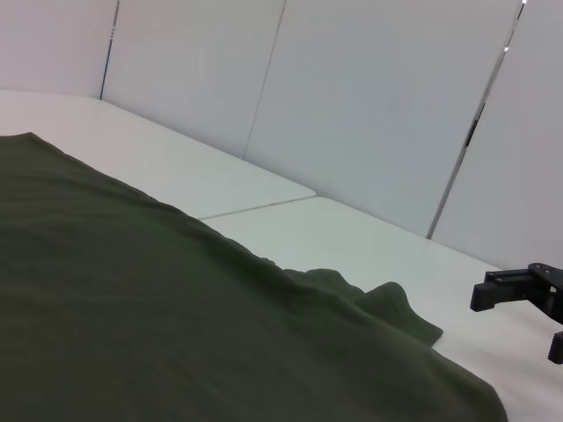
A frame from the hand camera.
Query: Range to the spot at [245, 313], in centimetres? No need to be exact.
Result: Its depth is about 44 cm.
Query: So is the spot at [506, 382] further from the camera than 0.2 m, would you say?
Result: yes
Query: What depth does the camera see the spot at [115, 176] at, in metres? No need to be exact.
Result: Roughly 0.69 m from the viewpoint.
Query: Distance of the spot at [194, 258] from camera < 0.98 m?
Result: yes
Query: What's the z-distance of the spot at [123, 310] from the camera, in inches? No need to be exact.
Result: Around 15 in.
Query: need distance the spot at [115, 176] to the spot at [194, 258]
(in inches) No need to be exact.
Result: The distance is about 9 in.
